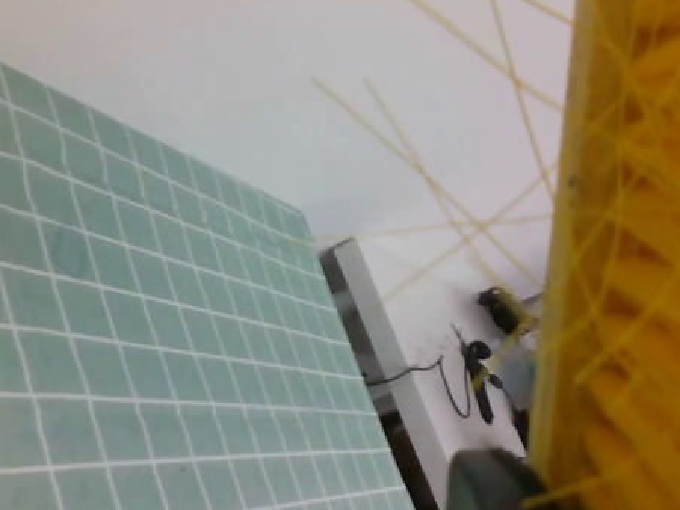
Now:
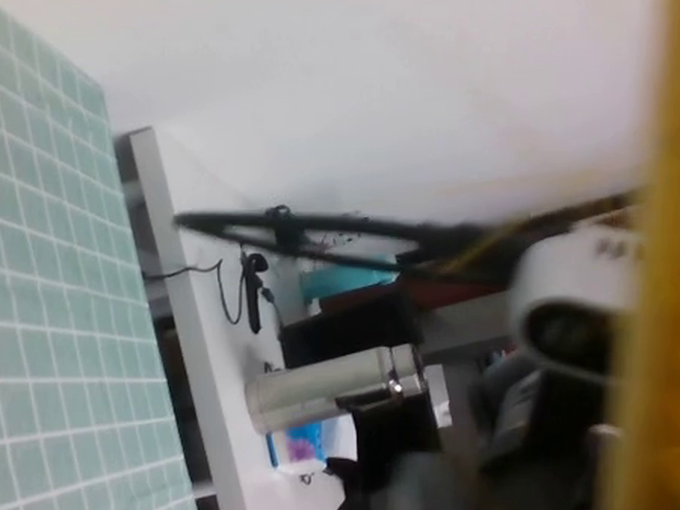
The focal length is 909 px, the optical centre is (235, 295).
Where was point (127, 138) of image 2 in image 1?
[332, 252]
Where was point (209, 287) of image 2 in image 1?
[433, 384]
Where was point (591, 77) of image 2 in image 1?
out of view
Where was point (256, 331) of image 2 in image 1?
[488, 421]
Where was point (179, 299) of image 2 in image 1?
[405, 401]
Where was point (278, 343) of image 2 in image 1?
[514, 429]
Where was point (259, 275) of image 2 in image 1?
[482, 362]
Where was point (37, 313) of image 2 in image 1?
[274, 440]
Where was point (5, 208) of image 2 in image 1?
[233, 346]
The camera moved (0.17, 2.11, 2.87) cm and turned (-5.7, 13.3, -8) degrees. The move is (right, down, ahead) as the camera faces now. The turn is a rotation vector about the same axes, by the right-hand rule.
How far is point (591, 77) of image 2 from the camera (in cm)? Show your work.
In image 1: out of view, so can't triangulate
Depth by eye ≈ 121.1 cm
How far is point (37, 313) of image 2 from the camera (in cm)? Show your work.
In image 1: (274, 440)
Lens distortion: small
Without the rotation = (274, 440) rotated by (5.7, -13.3, 8) degrees = (48, 339)
Disparity in y = 339 − 313 = 26 px
Pixels from centre = 339 − 295 = 44 px
Depth = (focal length × move down − pixels from centre × move ahead) / disparity = (909 × 2.11 − 44 × 2.87) / 26 = (1917.99 − 126.28) / 26 = 1791.71 / 26 = 68.9 cm
